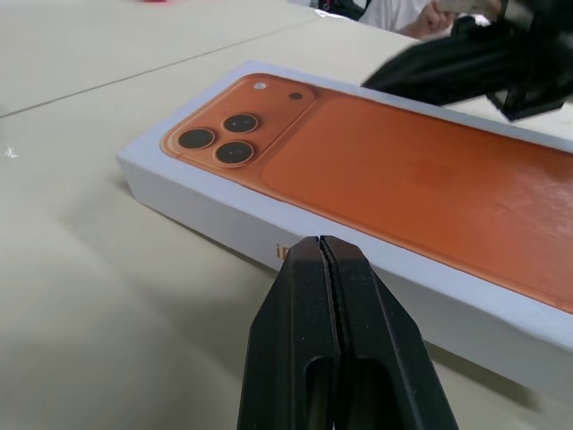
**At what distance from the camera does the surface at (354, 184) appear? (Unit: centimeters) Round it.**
approx. 12 centimeters

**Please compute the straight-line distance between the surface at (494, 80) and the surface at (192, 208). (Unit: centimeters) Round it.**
approx. 15 centimeters

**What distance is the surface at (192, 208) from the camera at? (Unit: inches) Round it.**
approx. 5 inches

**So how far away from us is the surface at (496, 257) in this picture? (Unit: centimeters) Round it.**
approx. 10 centimeters

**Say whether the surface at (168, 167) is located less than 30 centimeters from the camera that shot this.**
yes

